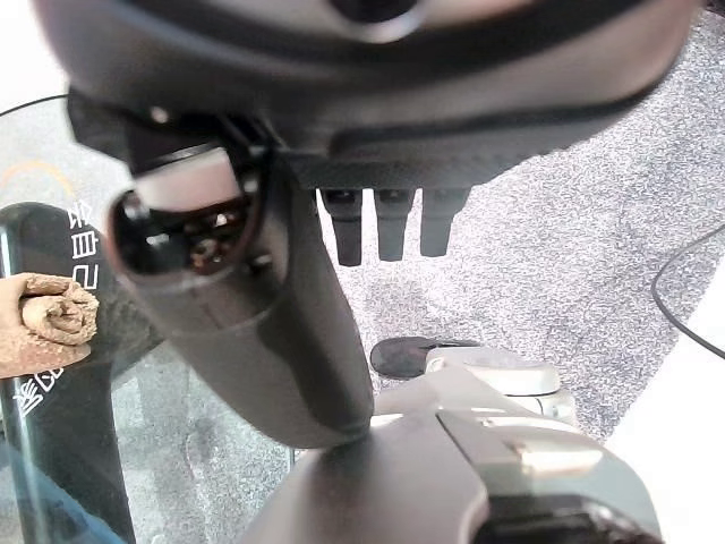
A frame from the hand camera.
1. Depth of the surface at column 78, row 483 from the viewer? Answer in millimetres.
354 mm
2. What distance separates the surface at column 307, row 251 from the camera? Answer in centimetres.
7.0 cm
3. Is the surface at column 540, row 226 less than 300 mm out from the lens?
no
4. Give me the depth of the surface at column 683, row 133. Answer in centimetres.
57.9 cm
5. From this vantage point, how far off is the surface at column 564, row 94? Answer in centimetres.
5.1 cm
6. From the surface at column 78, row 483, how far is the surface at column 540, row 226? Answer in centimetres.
72.1 cm
